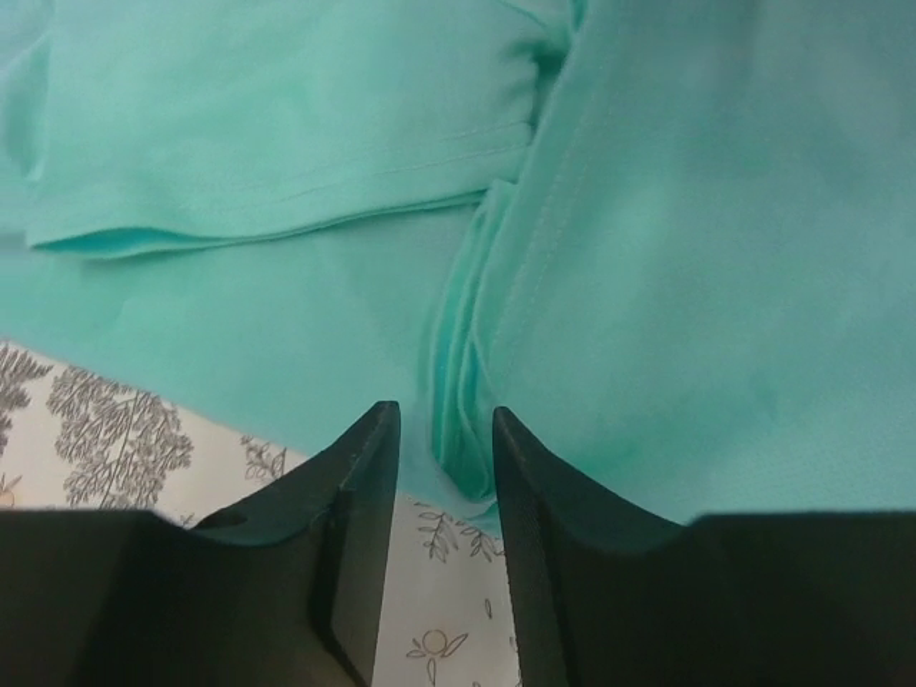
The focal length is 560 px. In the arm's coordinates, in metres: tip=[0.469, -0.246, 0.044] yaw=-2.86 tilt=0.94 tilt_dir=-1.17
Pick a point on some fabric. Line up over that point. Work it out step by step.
Fabric: at (211, 122)
Spot straight below the gripper: (449, 413)
Error right in the image ≈ -0.079 m
Error up in the image ≈ 0.093 m
Image right, in the arm's axes = (cos(yaw), sin(yaw)) = (cos(-2.86), sin(-2.86)) = (-0.961, -0.278)
Image up, in the arm's axes = (-sin(yaw), cos(yaw)) = (0.278, -0.961)
Move = error right · image right + error up · image up = -0.079 · (-0.961, -0.278) + 0.093 · (0.278, -0.961) = (0.102, -0.067) m
Goal = tip + move = (0.469, -0.246) + (0.102, -0.067) = (0.571, -0.313) m
Length of the move = √(0.102² + (-0.067)²) = 0.122 m
Lined up already (within 0.02 m)? 0.122 ≥ 0.02, so no
